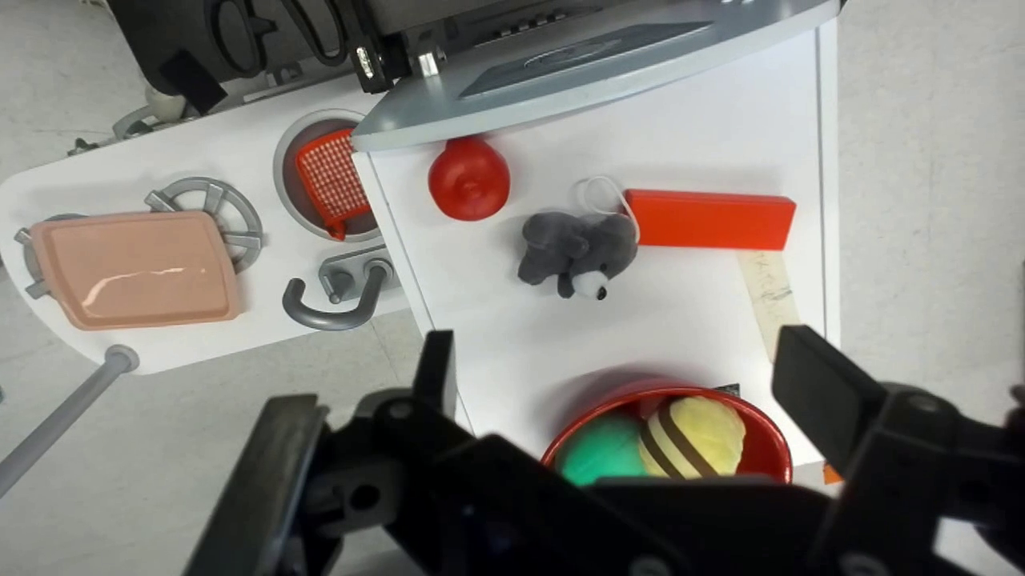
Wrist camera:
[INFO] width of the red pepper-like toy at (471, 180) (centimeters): 3.8
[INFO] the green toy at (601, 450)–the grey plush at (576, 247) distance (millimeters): 129
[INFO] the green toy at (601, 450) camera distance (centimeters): 35.1
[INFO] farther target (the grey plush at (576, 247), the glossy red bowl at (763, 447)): glossy red bowl
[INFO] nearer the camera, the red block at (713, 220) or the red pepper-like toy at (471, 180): red pepper-like toy
